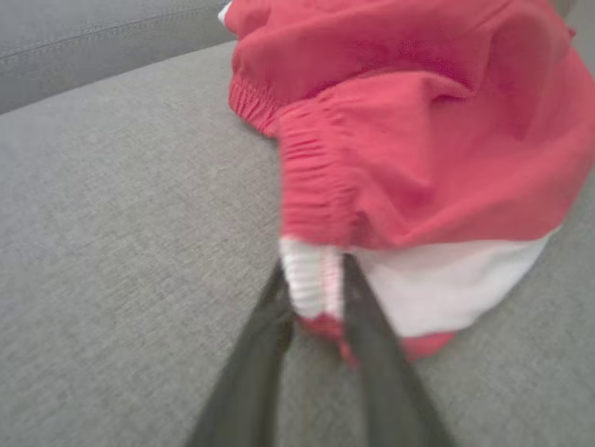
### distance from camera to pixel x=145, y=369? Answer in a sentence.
The depth of pixel x=145, y=369 is 95 millimetres.

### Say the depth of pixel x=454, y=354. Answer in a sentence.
Relative to the camera, pixel x=454, y=354 sits at a depth of 105 millimetres.

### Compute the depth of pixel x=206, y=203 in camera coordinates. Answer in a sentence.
The distance from the camera to pixel x=206, y=203 is 136 millimetres.

